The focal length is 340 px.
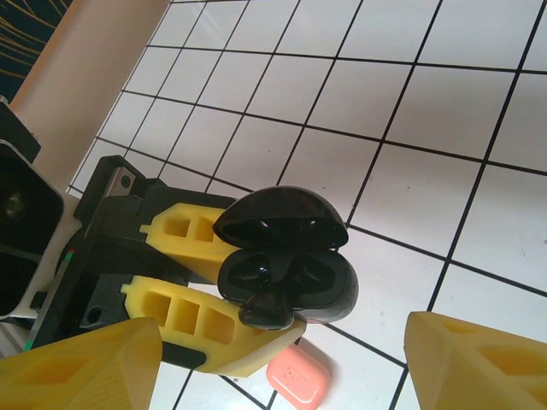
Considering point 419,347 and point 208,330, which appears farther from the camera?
point 208,330

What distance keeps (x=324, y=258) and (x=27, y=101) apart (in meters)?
0.680

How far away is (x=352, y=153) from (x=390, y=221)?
0.090 metres

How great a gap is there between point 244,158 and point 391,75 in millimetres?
203

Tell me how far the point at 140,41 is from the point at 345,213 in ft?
1.851

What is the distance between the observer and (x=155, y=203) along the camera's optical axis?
14.1 centimetres

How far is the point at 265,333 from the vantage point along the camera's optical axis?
116mm

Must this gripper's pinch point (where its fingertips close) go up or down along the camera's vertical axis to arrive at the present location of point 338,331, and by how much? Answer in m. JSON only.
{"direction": "down", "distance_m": 0.084}

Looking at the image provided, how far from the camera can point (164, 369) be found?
394 mm

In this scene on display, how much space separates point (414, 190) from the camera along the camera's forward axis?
0.334 meters

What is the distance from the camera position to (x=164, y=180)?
49.9 centimetres

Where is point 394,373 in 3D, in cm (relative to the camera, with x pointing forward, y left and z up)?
(29.1, -10.5, -14.4)

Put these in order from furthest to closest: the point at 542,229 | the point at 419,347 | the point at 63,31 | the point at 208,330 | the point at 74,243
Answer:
the point at 63,31, the point at 542,229, the point at 74,243, the point at 208,330, the point at 419,347

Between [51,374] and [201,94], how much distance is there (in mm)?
507

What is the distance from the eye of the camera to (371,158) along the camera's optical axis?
0.365 metres

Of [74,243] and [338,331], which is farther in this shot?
[338,331]

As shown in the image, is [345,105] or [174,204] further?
[345,105]

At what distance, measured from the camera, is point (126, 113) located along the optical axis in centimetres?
60.0

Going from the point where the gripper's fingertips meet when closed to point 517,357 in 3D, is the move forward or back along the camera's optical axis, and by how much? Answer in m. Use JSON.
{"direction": "back", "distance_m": 0.025}

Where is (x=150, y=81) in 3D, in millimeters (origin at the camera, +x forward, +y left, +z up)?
(597, 218, 226)

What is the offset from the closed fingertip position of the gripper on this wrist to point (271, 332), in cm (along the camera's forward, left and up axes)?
(2.3, 0.3, -0.8)

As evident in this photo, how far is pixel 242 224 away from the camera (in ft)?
0.347

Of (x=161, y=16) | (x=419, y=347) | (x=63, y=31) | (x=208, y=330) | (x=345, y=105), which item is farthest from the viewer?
(x=161, y=16)

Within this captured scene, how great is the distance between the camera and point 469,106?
0.337 m

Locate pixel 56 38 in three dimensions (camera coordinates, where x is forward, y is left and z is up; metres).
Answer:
(0.590, 0.382, 0.302)

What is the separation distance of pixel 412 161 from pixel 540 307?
0.540 feet

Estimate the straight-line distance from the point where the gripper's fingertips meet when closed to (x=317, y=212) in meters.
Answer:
0.035
